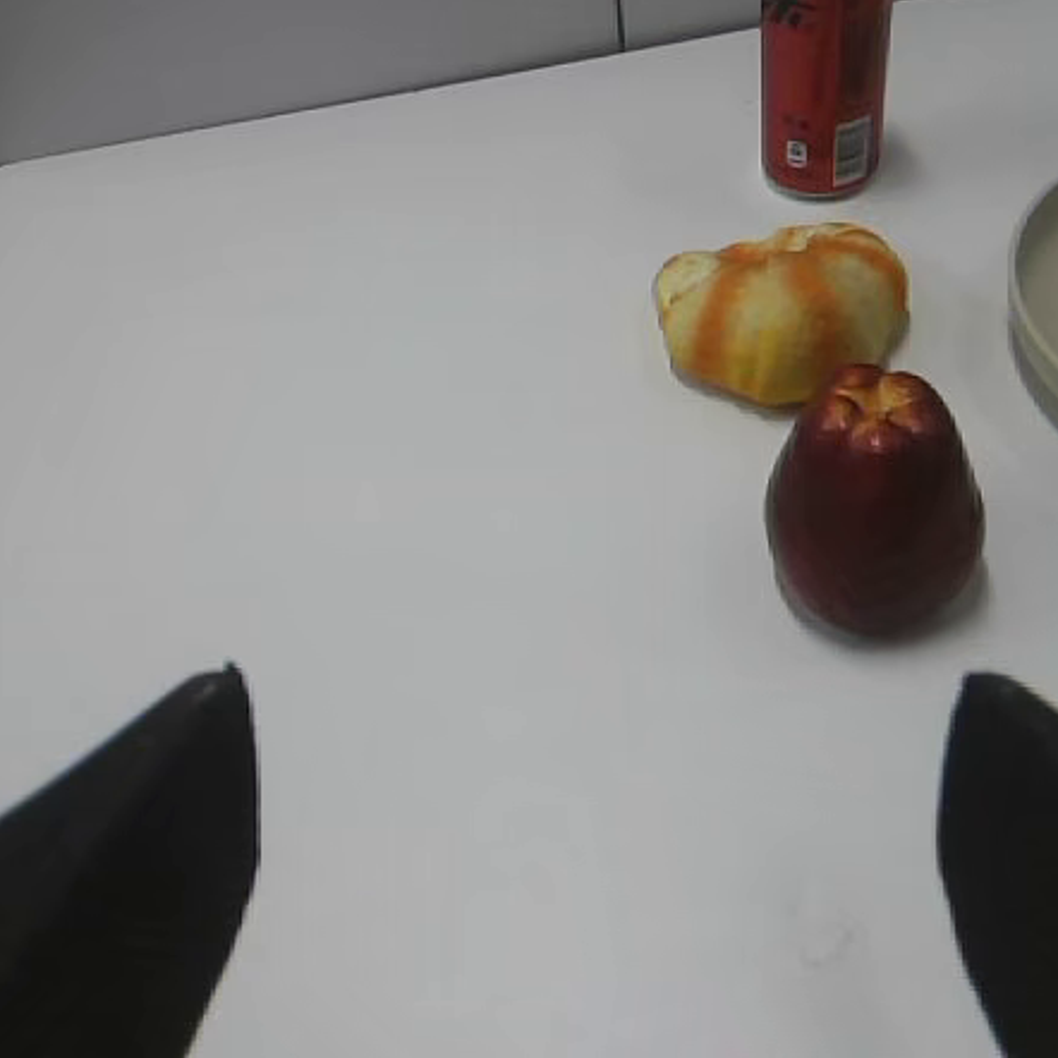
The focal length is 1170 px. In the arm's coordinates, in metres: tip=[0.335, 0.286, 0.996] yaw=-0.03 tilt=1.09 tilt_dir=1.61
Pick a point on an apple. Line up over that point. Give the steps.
Apple: pixel (872, 508)
Spot straight below the gripper: below the image
Error right in the image ~ 0.063 m
Error up in the image ~ 0.159 m
Image right, in the arm's axes = (cos(yaw), sin(yaw)) = (cos(-0.03), sin(-0.03)) = (1.000, -0.030)
Image up, in the arm's axes = (-sin(yaw), cos(yaw)) = (0.030, 1.000)
Move = error right * image right + error up * image up = 0.063 * (1.000, -0.030) + 0.159 * (0.030, 1.000) = (0.068, 0.157) m
Goal = tip + move = (0.335, 0.286) + (0.068, 0.157) = (0.403, 0.443) m
Distance to move = sqrt(0.068**2 + 0.157**2) = 0.171 m
Lined up before moving (within 0.02 m)? 0.171 >= 0.02, so no
